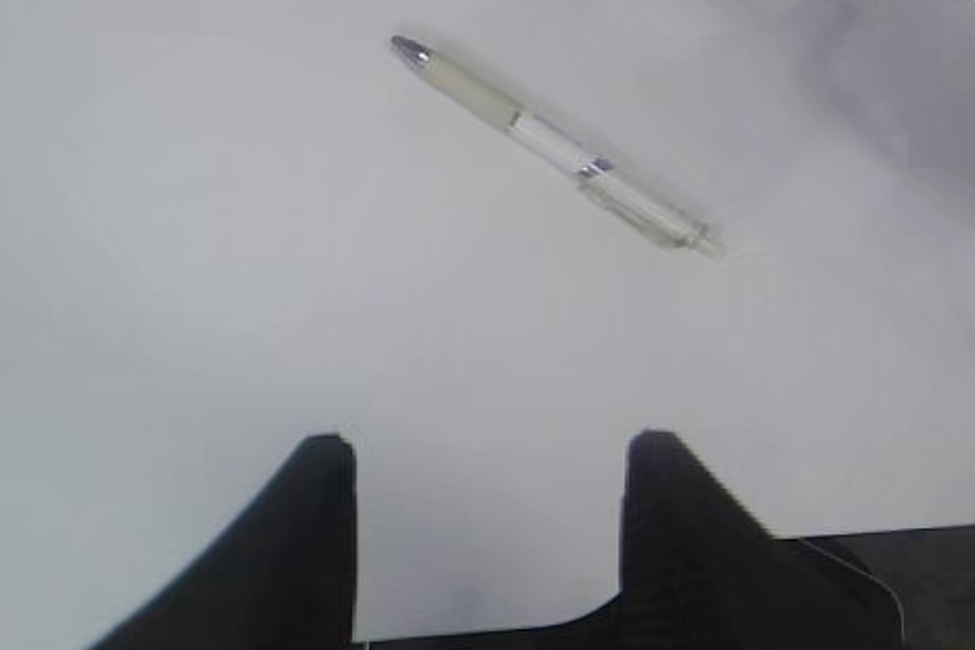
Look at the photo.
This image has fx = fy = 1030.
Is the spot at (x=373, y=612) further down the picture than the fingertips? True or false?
true
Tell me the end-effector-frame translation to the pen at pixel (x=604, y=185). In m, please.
right: 0.045, down: 0.047, forward: 0.265
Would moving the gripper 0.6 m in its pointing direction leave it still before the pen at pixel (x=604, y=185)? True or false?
false
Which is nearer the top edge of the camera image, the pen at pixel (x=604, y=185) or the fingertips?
the pen at pixel (x=604, y=185)
